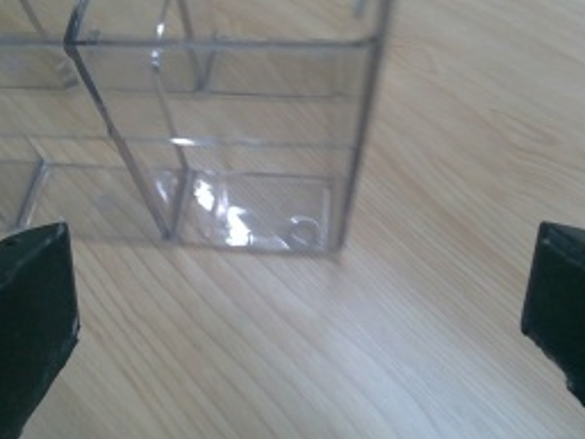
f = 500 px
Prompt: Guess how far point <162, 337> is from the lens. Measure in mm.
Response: Point <162, 337> sits about 211 millimeters away.

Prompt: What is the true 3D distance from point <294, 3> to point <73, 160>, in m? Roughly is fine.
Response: Approximately 0.17 meters.

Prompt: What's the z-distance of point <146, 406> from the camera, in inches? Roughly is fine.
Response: 8 inches from the camera.

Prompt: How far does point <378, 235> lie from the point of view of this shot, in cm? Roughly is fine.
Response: The depth is 24 centimeters.

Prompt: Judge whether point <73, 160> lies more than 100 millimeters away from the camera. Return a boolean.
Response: True

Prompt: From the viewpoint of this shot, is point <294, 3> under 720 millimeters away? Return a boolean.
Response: True

